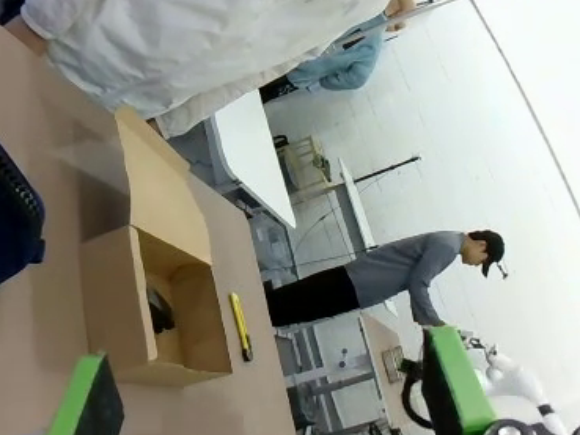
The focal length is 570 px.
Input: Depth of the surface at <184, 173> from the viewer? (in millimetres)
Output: Roughly 977 mm.
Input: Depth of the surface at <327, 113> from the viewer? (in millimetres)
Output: Roughly 4963 mm.
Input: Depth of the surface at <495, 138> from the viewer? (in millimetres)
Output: Roughly 4424 mm.
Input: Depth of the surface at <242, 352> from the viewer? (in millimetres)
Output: Roughly 1140 mm.
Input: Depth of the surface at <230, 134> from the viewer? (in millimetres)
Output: Roughly 1572 mm.
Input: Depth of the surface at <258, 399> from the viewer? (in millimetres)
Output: Roughly 1121 mm.
